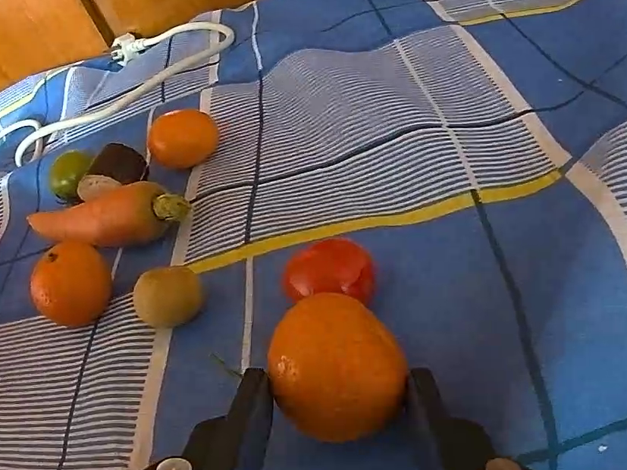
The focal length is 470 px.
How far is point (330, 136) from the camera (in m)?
0.228
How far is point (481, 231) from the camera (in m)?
0.165
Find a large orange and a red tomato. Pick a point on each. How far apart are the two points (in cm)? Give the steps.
Large orange: pixel (336, 368), depth: about 10.9 cm
Red tomato: pixel (327, 265), depth: about 15.1 cm
Gap in the image plane: about 2.4 cm
Depth gap = 15.1 - 10.9 = 4.2 cm
Straight-line distance = sqrt(gap in the image plane^2 + depth gap^2) = sqrt(2.4^2 + 4.2^2) = 4.8 cm
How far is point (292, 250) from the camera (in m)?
0.185
